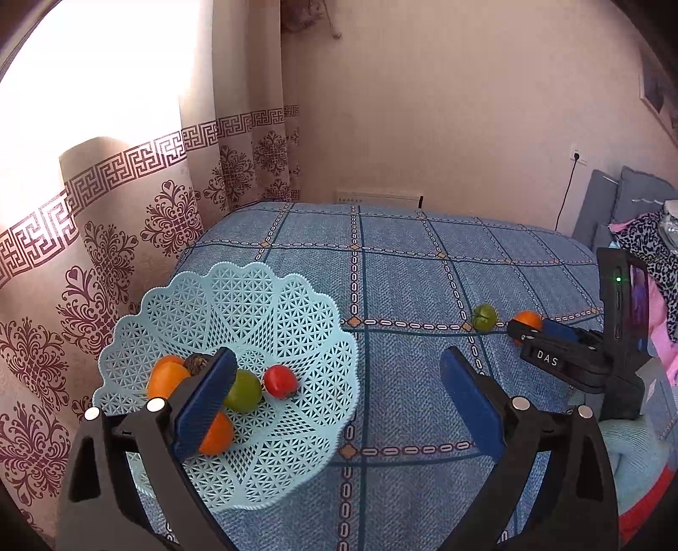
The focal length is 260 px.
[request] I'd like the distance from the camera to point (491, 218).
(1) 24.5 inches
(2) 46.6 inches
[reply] (2)
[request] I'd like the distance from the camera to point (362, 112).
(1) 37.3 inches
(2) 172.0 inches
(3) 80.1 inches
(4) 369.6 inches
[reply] (1)
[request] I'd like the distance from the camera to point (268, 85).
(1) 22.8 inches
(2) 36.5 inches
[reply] (1)
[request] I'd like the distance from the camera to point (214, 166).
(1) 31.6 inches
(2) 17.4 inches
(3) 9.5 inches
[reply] (2)
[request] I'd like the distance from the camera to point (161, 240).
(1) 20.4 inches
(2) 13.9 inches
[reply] (2)
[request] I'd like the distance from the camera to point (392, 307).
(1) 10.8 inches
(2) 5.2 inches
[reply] (1)
